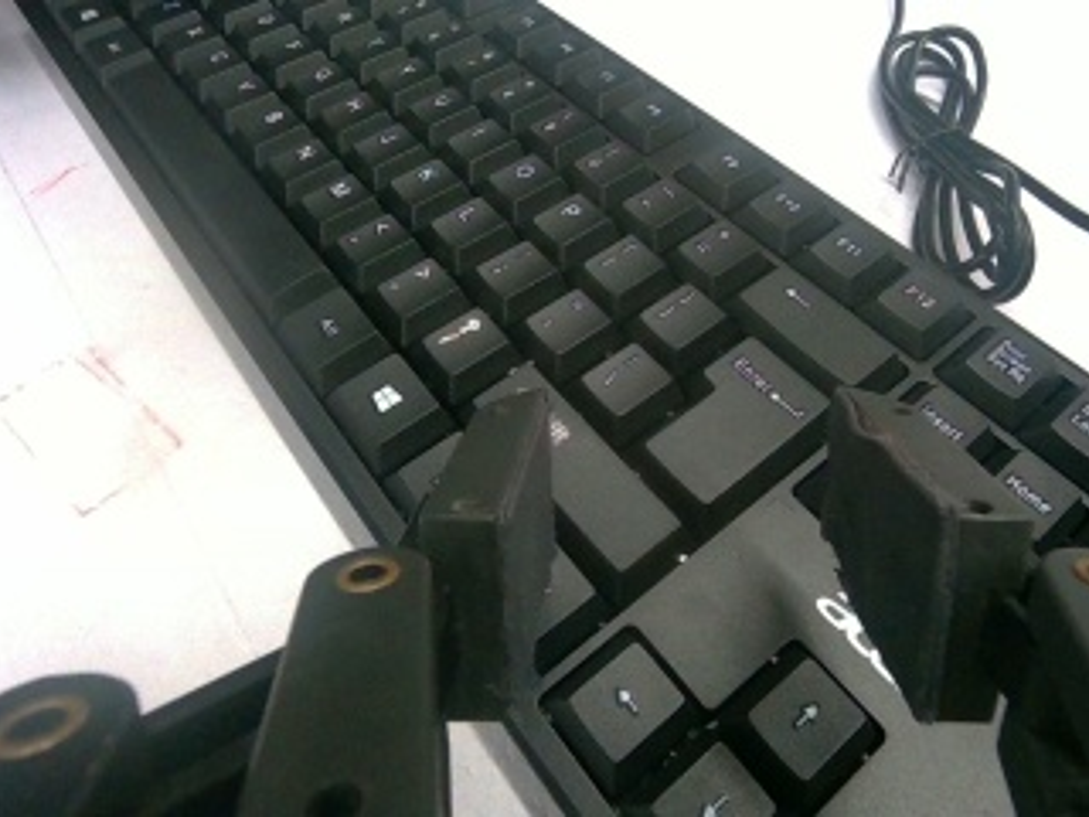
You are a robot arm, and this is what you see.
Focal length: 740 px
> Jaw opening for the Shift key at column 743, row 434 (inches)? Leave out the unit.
0.8
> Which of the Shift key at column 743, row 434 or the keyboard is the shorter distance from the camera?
Shift key
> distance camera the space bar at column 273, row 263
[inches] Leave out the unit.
6.5
